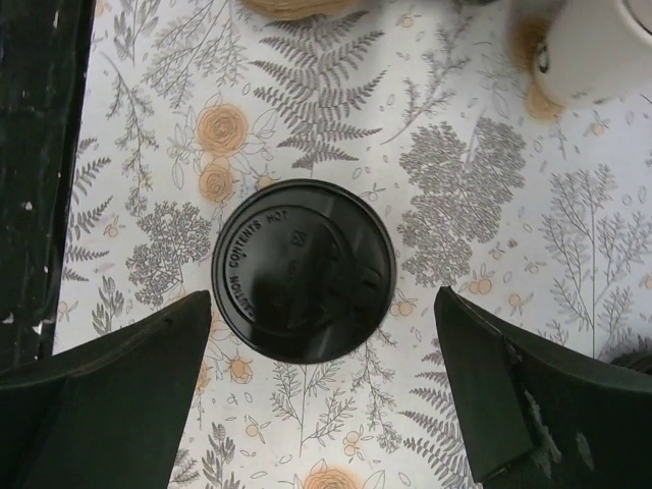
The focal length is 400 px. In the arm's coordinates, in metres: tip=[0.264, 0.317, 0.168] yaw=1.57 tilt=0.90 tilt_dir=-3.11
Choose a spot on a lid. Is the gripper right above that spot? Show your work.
Lid: pixel (304, 260)
Going straight down, the gripper lands at: (326, 294)
Offset right in the image ≈ -0.010 m
Offset up in the image ≈ 0.015 m
Image right, in the arm's axes = (cos(yaw), sin(yaw)) = (cos(1.57), sin(1.57)) = (0.001, 1.000)
Image up, in the arm's axes = (-sin(yaw), cos(yaw)) = (-1.000, 0.001)
Move = offset right · image right + offset up · image up = -0.010 · (0.001, 1.000) + 0.015 · (-1.000, 0.001) = (-0.015, -0.010) m
Target = tip + move = (0.264, 0.317) + (-0.015, -0.010) = (0.249, 0.307) m
Distance to move = √((-0.015)² + (-0.010)²) = 0.018 m
Lined up (within 0.02 m)? 0.018 < 0.02, so yes
